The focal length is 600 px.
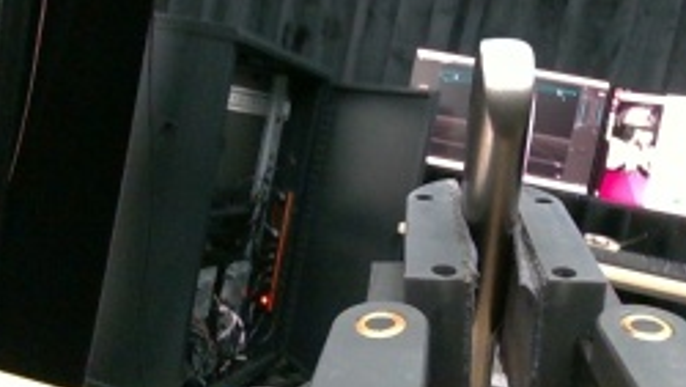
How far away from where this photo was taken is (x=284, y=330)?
2.157 meters

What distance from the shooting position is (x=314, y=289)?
6.778 ft

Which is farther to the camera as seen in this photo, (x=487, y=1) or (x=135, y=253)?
(x=487, y=1)

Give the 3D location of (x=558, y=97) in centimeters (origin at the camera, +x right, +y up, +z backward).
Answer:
(65.5, 29.3, -174.9)

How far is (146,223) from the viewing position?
1.643m

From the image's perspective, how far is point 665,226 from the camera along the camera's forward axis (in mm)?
1786

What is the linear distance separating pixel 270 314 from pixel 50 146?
94.8cm

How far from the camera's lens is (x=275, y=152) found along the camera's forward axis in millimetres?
2150

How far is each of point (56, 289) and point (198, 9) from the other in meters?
1.293

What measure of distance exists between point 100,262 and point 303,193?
797 mm

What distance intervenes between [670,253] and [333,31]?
4.598 feet

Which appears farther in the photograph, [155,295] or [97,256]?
[155,295]

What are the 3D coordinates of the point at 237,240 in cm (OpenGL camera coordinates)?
(-34.6, -16.0, -207.6)

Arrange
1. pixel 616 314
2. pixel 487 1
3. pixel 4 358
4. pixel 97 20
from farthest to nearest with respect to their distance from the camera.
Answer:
pixel 487 1, pixel 4 358, pixel 97 20, pixel 616 314

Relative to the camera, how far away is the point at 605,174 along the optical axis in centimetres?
169.2

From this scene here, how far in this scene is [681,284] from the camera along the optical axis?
1290 mm

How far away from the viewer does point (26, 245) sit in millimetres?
1523

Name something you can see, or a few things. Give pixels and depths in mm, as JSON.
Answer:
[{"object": "slim grey utensil handle", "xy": [495, 160], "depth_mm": 87}]
